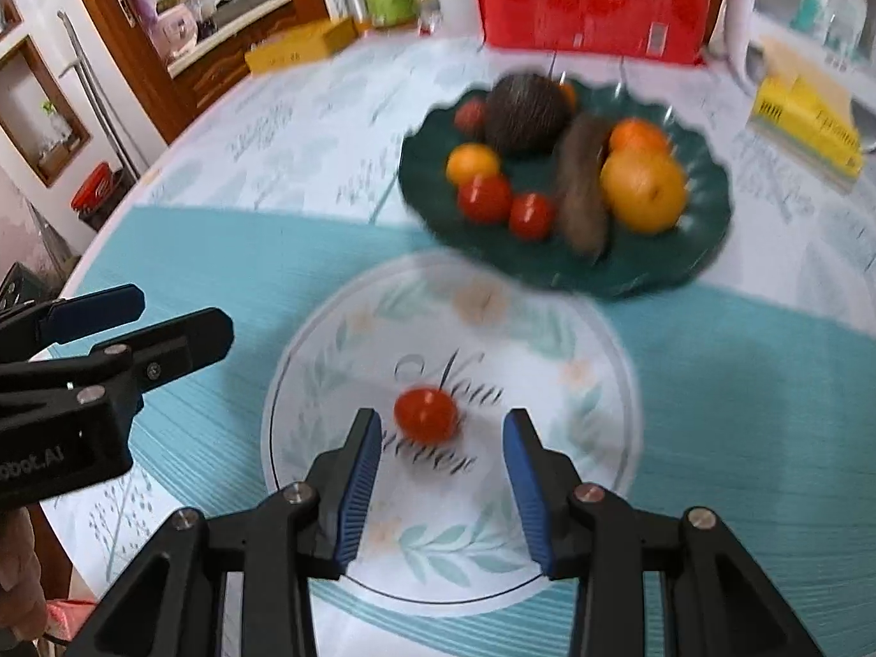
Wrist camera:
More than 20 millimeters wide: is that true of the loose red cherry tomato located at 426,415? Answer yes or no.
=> yes
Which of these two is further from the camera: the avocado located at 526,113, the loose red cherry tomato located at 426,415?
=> The avocado, by depth.
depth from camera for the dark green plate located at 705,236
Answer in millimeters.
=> Looks like 190 millimeters.
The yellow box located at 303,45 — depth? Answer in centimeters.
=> Roughly 47.3 centimeters from the viewpoint.
